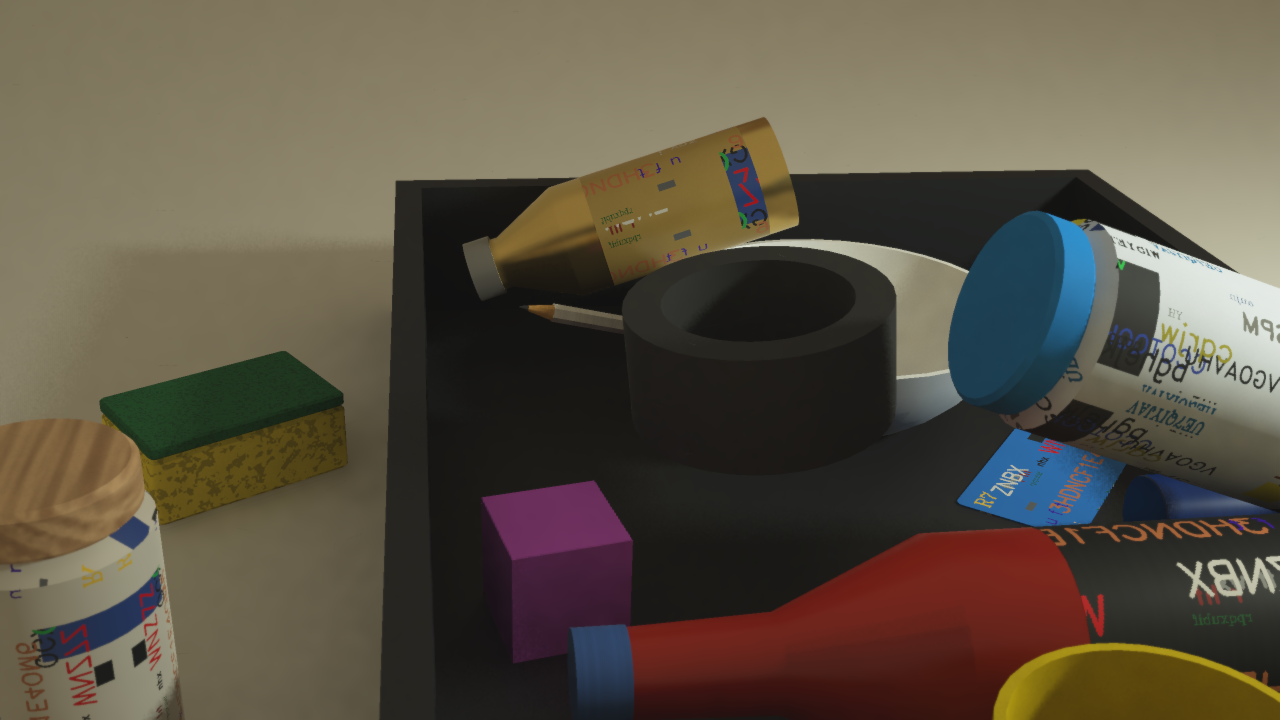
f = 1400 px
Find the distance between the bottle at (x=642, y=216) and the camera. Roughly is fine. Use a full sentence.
Measured from the camera, the bottle at (x=642, y=216) is 0.68 m away.
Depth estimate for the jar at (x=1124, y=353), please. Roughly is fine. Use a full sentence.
Looking through the camera, the jar at (x=1124, y=353) is about 0.44 m away.
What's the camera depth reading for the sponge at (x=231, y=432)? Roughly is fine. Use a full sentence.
In this image, the depth of the sponge at (x=231, y=432) is roughly 0.58 m.
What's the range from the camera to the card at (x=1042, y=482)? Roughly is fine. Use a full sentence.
The scene depth at the card at (x=1042, y=482) is 0.63 m.
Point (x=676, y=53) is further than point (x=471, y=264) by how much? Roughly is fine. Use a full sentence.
The additional distance from the camera to point (x=676, y=53), beyond point (x=471, y=264), is 0.72 m.
